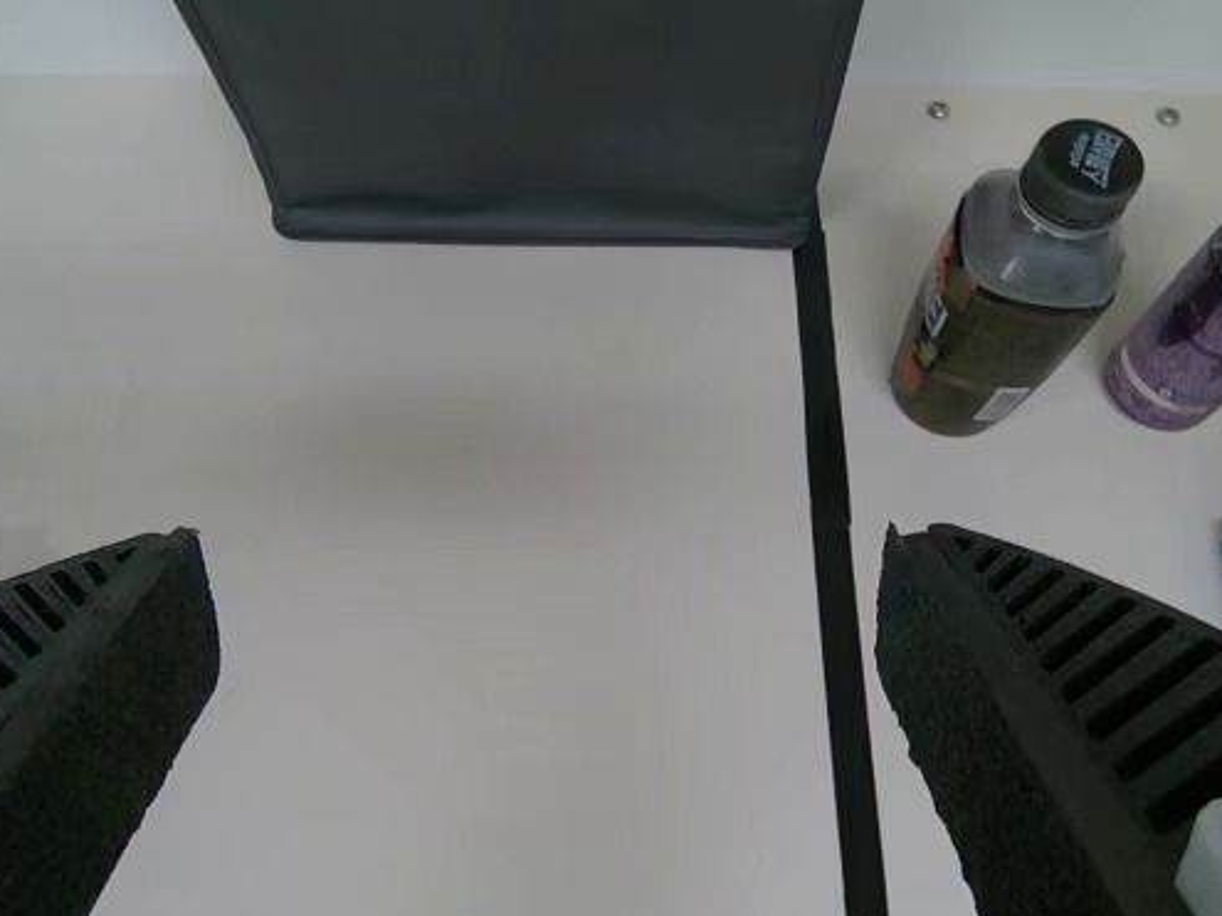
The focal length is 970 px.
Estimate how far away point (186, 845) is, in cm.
40.8
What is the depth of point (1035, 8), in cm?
54.7
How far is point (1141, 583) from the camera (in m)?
0.46
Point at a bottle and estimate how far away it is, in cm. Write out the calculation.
Location: (1023, 277)
Endpoints: (944, 240), (1097, 316)
Size in pixels = √((1097 − 944)² + (316 − 240)²) = 171 px
True size ≈ 6.8 cm
Depth = focal length × true size ÷ size in pixels = 970 × 6.8 ÷ 171 = 38.6 cm
